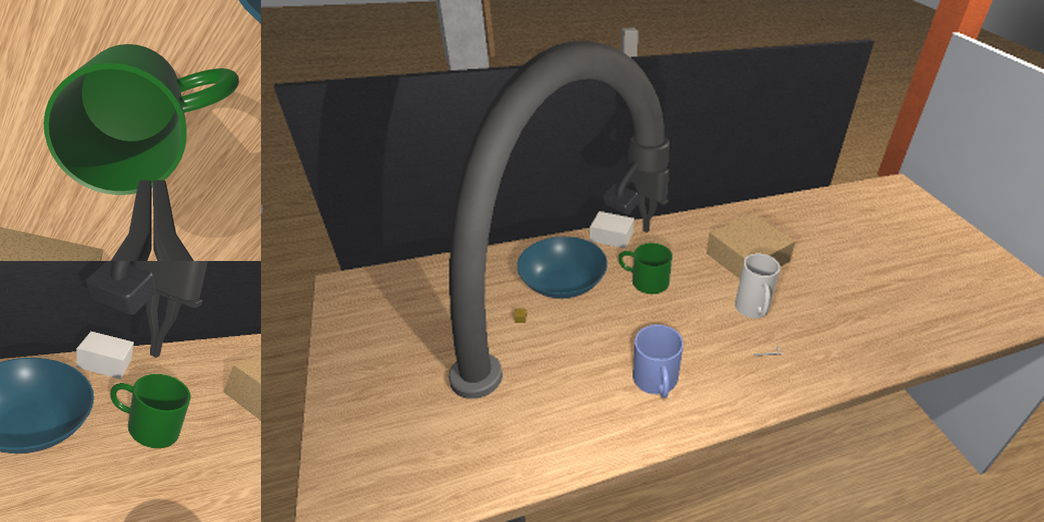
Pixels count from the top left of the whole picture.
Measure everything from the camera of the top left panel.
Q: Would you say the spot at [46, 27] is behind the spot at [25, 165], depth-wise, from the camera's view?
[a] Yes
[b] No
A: b
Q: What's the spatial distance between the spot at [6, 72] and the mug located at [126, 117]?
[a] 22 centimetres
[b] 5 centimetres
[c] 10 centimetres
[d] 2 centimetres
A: c
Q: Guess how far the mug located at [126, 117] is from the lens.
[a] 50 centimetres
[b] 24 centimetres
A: b
